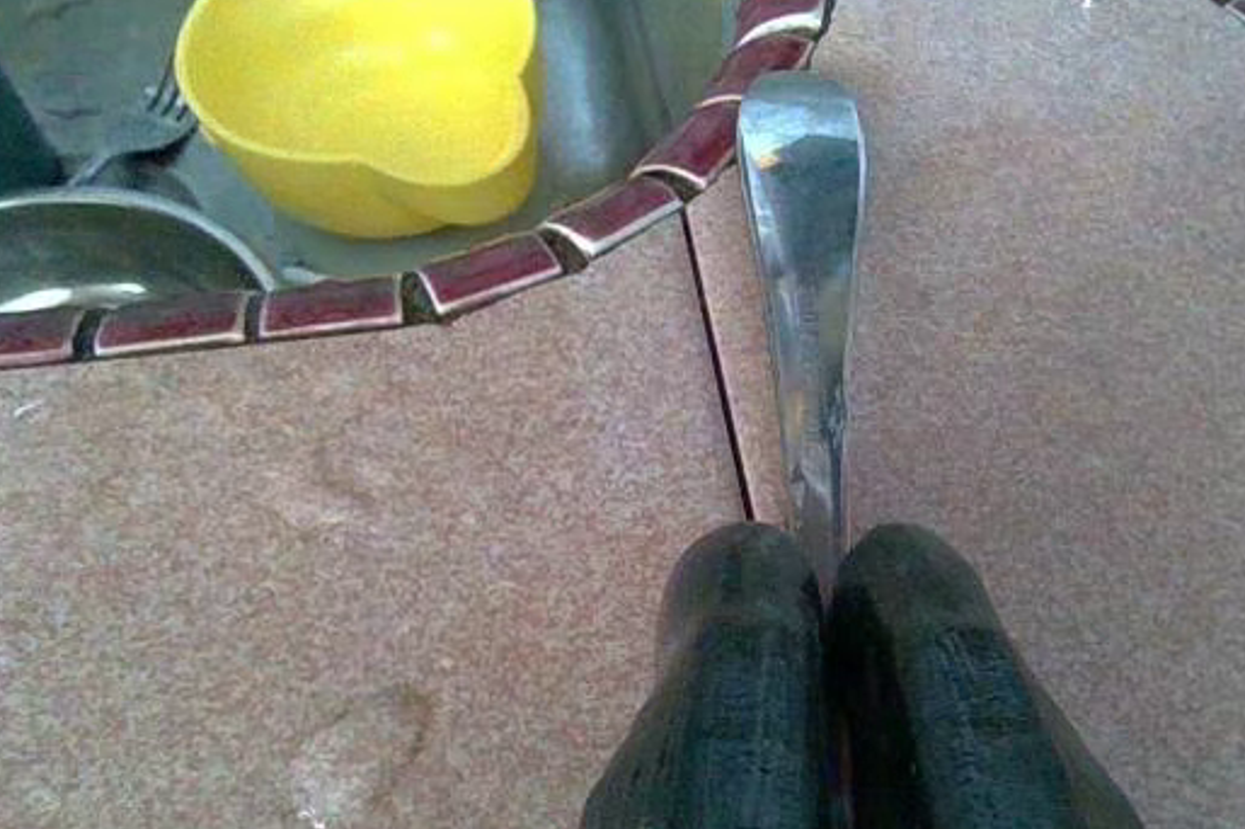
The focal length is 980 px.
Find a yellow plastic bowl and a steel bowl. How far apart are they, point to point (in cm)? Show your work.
Yellow plastic bowl: pixel (350, 56), depth ≈ 29.7 cm
Steel bowl: pixel (71, 246), depth ≈ 29.3 cm
Difference across the image ≈ 10.1 cm
Depth difference = 29.7 - 29.3 = 0.4 cm
Distance = √(difference across the image² + depth difference²) = √(10.1² + 0.4²) = 10.1 cm
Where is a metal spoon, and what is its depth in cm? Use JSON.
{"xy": [798, 129], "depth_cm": 14.4}
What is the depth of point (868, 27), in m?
0.16
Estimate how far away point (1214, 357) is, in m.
0.14
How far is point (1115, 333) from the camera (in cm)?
13.7
